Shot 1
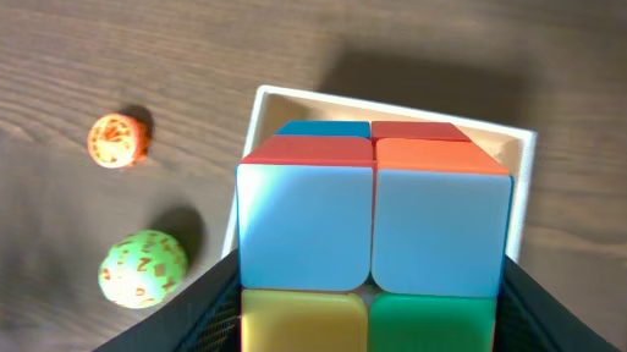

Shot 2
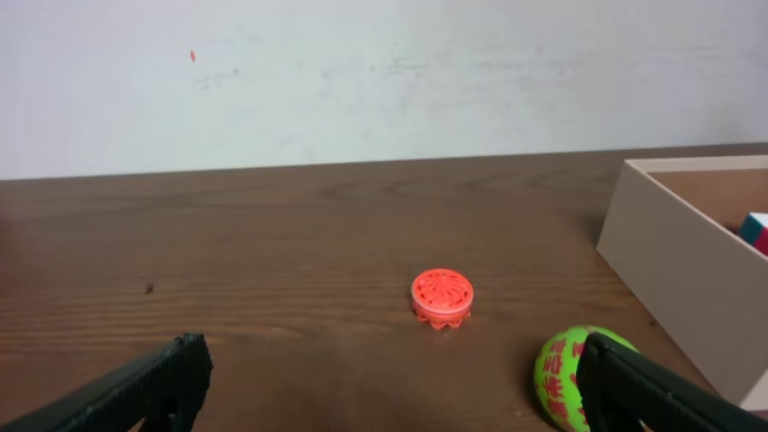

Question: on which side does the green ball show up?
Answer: Right

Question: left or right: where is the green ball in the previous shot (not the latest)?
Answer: Left

